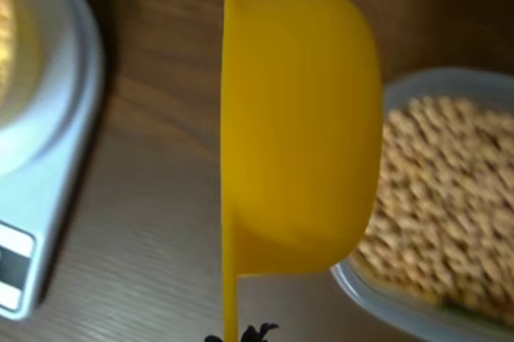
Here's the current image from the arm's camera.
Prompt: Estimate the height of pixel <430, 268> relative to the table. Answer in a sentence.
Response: Its height is 5.6 centimeters.

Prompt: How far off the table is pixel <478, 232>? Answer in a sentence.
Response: It's 4.9 centimeters up.

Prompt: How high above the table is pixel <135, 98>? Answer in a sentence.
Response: Its height is 0.0 centimeters.

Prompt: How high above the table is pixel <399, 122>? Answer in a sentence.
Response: It's 6.6 centimeters up.

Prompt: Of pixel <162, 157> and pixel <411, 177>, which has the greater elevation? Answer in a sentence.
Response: Pixel <411, 177> is higher.

